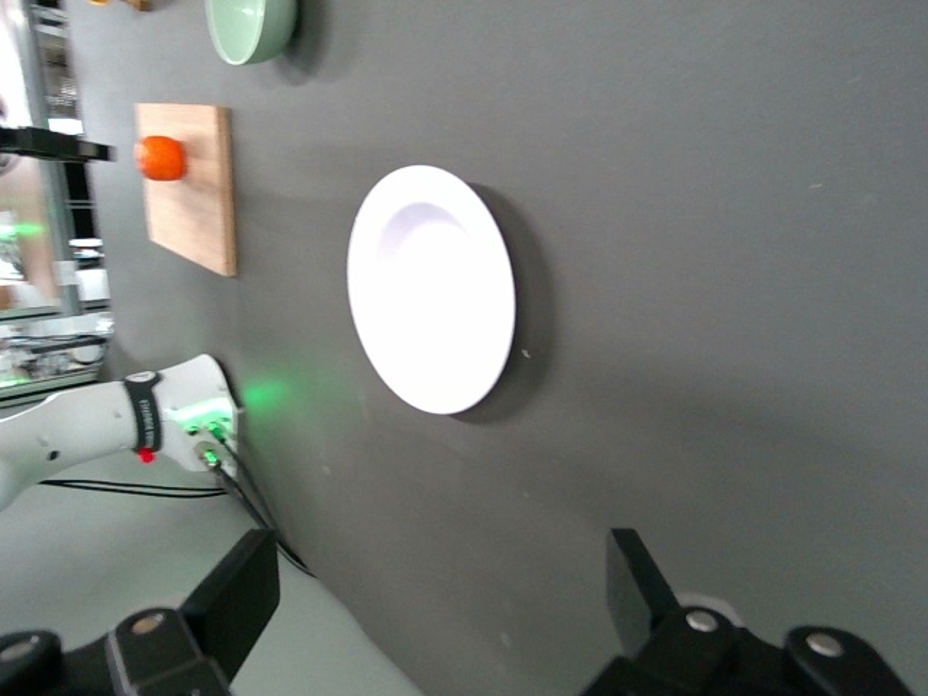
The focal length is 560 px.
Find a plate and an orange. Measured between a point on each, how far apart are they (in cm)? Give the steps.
Plate: pixel (429, 271), depth ≈ 52.3 cm
Orange: pixel (160, 155), depth ≈ 84.2 cm
Offset in the image plane ≈ 48.4 cm
Depth offset = 84.2 − 52.3 = 31.9 cm
Total distance = √(offset in the image plane² + depth offset²) = √(48.4² + 31.9²) = 58.0 cm
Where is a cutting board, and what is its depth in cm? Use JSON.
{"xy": [189, 210], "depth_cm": 88.9}
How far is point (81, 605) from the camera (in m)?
0.768
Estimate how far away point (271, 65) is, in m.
0.663
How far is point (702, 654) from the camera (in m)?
0.096
